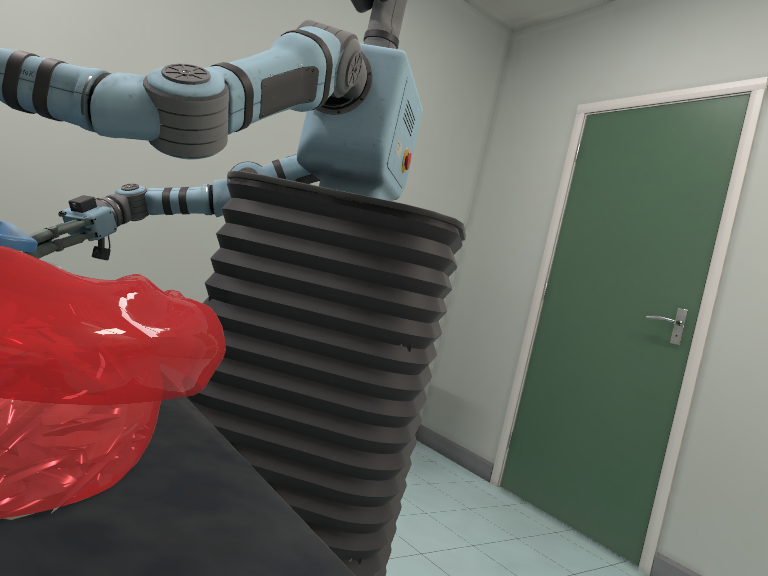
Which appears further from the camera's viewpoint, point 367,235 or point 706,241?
point 706,241

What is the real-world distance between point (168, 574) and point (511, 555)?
2.195 metres

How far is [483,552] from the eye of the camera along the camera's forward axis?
2.147 meters

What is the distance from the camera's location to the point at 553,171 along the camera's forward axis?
10.092 feet

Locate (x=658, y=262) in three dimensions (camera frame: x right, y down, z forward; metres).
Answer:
(1.207, -0.112, 2.512)

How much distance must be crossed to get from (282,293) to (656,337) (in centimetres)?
204.9

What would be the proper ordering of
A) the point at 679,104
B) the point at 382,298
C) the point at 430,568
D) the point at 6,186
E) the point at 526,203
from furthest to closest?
the point at 526,203, the point at 679,104, the point at 6,186, the point at 430,568, the point at 382,298

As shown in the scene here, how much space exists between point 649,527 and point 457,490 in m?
0.855

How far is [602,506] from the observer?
2514 mm

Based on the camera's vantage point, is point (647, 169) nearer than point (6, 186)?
No

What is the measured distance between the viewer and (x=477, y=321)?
3.327 metres

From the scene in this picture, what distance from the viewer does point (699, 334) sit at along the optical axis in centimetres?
230.1

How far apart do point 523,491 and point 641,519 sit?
618mm

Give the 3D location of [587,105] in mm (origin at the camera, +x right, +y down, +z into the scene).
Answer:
(1054, -945, 2957)

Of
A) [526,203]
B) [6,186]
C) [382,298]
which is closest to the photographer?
[382,298]

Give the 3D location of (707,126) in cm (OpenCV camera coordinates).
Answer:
(138.6, -69.2, 244.7)

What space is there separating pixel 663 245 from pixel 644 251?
3.46 inches

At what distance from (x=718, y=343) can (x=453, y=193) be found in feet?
5.569

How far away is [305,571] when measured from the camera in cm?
28.8

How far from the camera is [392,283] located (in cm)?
88.8

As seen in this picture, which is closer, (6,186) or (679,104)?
(6,186)

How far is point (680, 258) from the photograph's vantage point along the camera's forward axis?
2.436 metres

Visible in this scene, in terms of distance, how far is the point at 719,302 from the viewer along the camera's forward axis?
227.6cm
